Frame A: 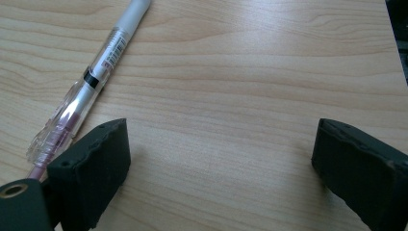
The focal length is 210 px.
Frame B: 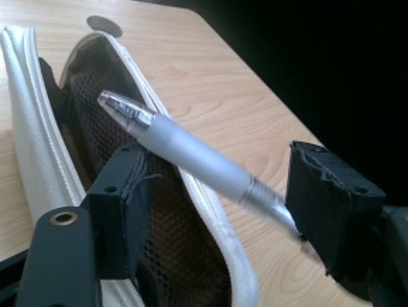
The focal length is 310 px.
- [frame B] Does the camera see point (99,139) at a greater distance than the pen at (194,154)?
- yes
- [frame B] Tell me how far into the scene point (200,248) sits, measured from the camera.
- 16.3cm
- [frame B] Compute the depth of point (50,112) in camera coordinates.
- 13.5cm
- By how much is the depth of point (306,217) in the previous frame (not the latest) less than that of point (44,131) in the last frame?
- 4.6cm
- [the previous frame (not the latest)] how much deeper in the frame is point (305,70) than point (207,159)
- 2.4cm
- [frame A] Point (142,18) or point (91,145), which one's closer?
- point (91,145)
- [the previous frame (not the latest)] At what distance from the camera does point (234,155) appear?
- 10.1cm
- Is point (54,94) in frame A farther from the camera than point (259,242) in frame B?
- no
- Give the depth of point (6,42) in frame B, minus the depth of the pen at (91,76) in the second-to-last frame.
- 5.3cm
